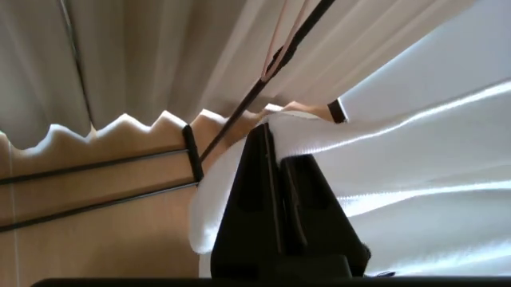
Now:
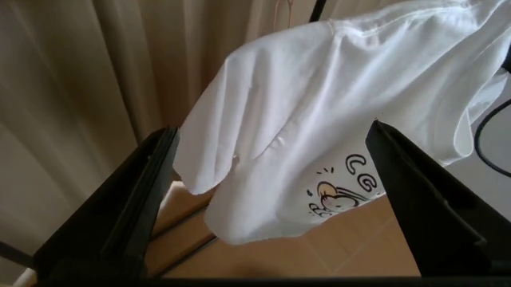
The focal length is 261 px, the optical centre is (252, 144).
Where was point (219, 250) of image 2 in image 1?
[148, 208]
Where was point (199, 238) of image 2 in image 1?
[130, 188]
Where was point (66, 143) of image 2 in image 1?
out of view
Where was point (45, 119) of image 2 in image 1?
out of view
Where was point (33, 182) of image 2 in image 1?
out of view
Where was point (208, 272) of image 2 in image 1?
[127, 228]
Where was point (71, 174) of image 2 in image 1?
out of view
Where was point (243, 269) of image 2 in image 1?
[168, 238]
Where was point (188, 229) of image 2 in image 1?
[122, 173]
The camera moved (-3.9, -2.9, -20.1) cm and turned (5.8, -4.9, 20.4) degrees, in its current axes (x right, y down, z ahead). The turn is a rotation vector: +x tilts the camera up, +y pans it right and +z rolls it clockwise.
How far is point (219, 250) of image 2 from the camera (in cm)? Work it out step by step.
Same point in image 1: (148, 208)
Lens distortion: small
With the camera's turn undone = (148, 208) rotated by (-5.8, 4.9, -20.4) degrees = (203, 263)
Disparity in x = 203 - 219 = -16 px
Pixels from centre = 203 - 252 = -49 px
Depth = (focal length * move right - pixels from centre * move ahead) / disparity = (261 * (-3.9) - (-49) * (-20.1)) / (-16) = (-1017.9 - 984.9) / (-16) = -2002.8 / (-16) = 125.2 cm
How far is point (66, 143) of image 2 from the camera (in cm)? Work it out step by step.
Same point in image 1: out of view, so can't triangulate
Depth by eye: about 71.3 cm
